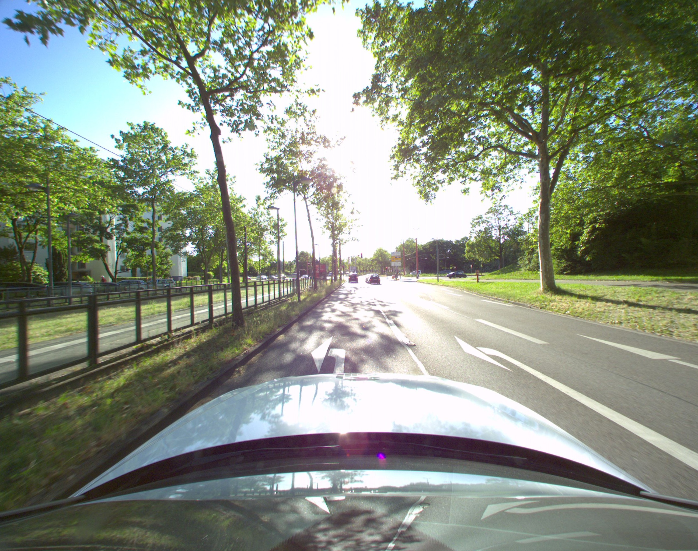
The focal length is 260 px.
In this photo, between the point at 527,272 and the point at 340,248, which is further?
the point at 340,248

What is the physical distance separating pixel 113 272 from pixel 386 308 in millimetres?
54802

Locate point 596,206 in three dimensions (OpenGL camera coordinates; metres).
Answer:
(16.70, 4.60, -18.00)

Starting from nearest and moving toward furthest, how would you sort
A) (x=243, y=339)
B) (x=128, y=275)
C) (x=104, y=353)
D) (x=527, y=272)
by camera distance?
(x=104, y=353) → (x=243, y=339) → (x=527, y=272) → (x=128, y=275)

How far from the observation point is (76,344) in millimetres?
4564

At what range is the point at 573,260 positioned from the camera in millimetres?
23088

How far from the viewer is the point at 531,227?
13430mm

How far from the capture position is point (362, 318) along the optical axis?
8.98 m

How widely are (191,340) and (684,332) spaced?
10.9 m

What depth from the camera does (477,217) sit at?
43.7 meters

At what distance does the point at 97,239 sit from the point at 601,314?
50.5 meters

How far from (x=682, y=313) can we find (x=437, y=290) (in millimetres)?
14907

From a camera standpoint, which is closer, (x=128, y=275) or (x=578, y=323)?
(x=578, y=323)

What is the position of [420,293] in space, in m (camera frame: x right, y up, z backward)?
(5.04, -1.47, -19.75)

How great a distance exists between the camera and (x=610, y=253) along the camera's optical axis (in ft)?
67.1

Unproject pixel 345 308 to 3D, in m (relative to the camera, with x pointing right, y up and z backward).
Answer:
(-0.38, -1.53, -11.70)

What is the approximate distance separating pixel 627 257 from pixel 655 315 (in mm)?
15912

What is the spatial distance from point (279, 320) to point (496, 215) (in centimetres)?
4677

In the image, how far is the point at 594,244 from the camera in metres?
21.0

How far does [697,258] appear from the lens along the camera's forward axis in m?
16.8

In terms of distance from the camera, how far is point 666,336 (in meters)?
6.08

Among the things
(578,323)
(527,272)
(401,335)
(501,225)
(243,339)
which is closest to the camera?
(243,339)

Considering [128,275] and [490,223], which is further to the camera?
[128,275]
